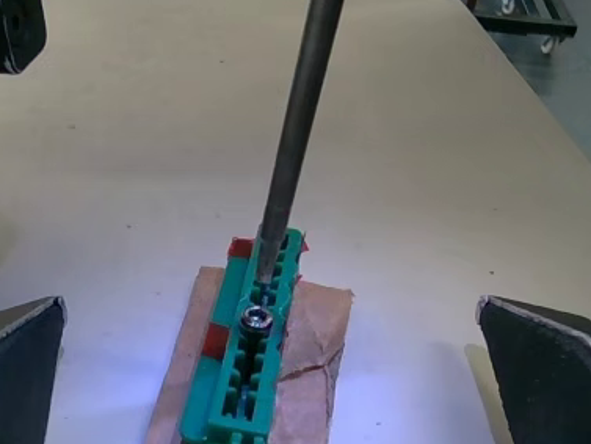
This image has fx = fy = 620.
What's the distance to the small green-and-tan block at (245, 383) from the camera position? Round it. Write numbers in words. Nine centimetres
I'm trying to tell which is farther from the camera, the spot at pixel (130, 41) or the spot at pixel (521, 283). The spot at pixel (130, 41)
Ranking the spot at pixel (461, 215) and the spot at pixel (154, 275) by distance from the camera, which comes out farther? The spot at pixel (461, 215)
For this image, determine the depth of the spot at pixel (350, 438). Round it. Write numbers in words. Ten centimetres
